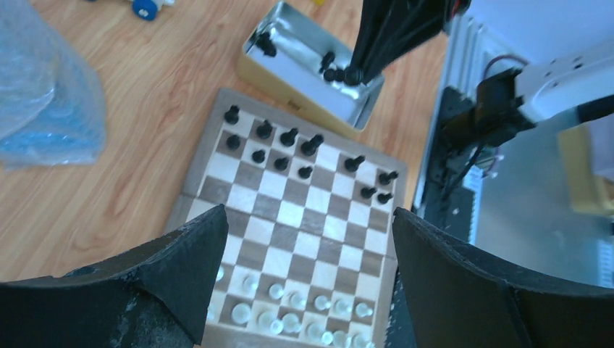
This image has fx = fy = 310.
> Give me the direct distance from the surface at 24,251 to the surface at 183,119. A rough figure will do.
Straight line: 20 centimeters.
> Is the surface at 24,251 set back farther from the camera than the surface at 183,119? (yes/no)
No
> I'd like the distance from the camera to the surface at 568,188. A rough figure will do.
Depth: 65 centimeters.
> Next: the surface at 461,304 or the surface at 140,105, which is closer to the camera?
I'd say the surface at 461,304.
